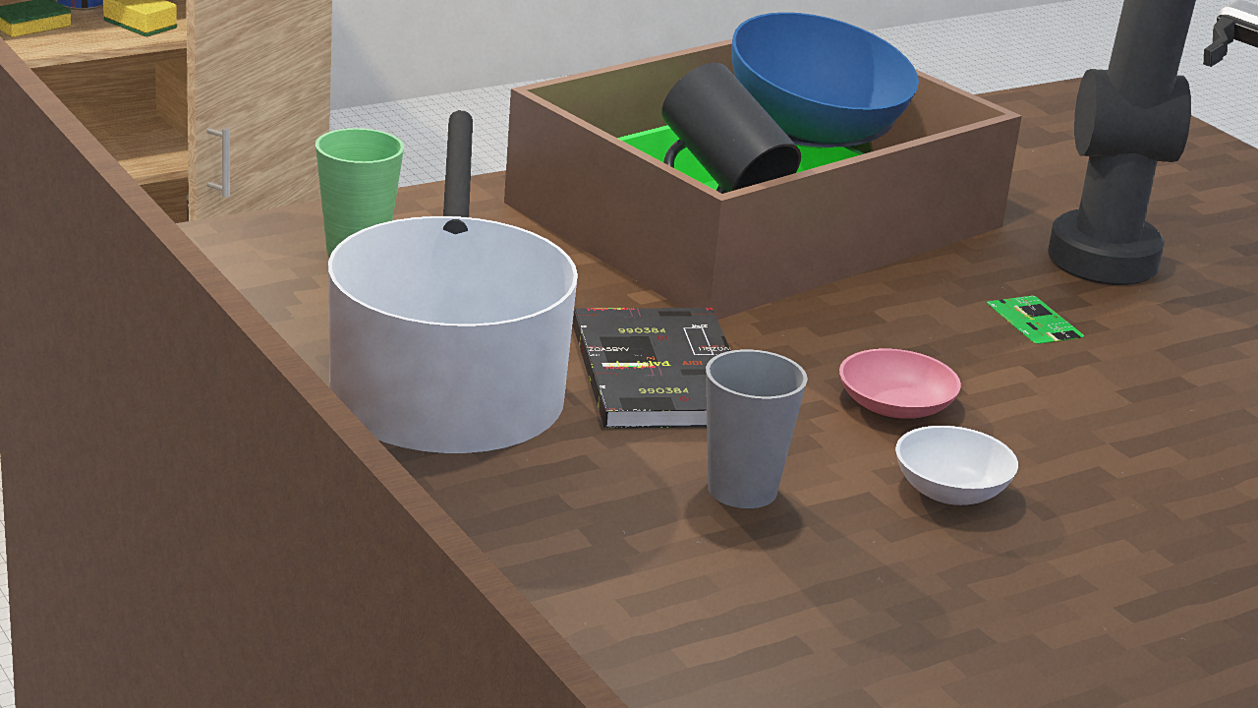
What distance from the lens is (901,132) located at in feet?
7.57

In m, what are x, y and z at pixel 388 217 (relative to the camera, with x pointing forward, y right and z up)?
(2.049, -0.220, 0.124)

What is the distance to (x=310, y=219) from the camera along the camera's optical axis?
6.995ft

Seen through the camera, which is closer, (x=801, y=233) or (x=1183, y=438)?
(x=1183, y=438)

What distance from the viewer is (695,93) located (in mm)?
2037

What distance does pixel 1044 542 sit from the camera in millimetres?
1725

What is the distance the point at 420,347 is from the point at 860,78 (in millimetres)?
712

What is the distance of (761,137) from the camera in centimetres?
200.3

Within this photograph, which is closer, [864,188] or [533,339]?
[533,339]

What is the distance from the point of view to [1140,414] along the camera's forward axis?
6.303 ft

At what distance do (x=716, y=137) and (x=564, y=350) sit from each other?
0.32 metres

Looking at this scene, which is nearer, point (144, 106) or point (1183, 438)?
point (1183, 438)

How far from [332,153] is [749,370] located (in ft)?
1.71

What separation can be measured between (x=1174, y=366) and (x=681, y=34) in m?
3.28

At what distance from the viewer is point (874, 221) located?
6.912ft

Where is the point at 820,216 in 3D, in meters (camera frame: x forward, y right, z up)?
(2.051, 0.175, 0.125)

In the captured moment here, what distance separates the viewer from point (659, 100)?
2272 millimetres
